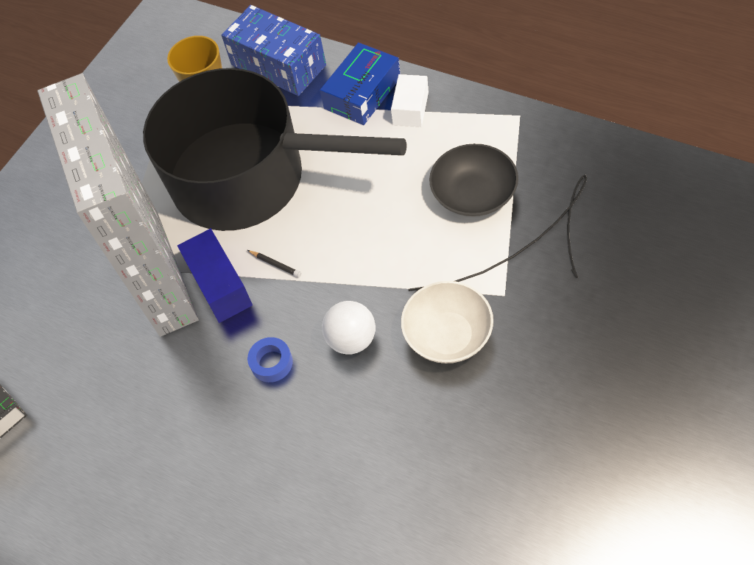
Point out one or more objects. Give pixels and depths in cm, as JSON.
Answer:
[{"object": "pot", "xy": [230, 142], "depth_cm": 135.8}, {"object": "bowl", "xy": [447, 321], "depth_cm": 116.9}]

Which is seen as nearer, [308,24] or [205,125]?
[205,125]

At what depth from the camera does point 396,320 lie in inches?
46.56

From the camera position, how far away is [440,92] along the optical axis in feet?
4.503

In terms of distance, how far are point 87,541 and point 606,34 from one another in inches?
69.03

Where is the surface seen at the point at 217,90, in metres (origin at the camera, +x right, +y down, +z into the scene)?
(-0.228, -0.276, 1.313)

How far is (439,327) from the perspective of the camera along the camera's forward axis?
3.826ft

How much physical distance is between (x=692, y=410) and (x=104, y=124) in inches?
30.01

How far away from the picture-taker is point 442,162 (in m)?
1.273

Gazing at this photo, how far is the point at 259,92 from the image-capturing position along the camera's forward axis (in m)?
1.302

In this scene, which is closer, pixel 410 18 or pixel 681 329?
pixel 681 329

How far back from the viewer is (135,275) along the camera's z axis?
3.551 feet

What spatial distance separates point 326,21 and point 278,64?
3.574 feet

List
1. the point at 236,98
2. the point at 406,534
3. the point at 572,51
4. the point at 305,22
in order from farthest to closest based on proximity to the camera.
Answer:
the point at 305,22
the point at 572,51
the point at 236,98
the point at 406,534

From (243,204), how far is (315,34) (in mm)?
311

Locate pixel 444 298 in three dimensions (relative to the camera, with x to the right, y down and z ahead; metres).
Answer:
(0.086, 0.020, 1.173)

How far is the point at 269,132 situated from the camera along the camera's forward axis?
4.461 ft

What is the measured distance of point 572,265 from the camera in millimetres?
1193
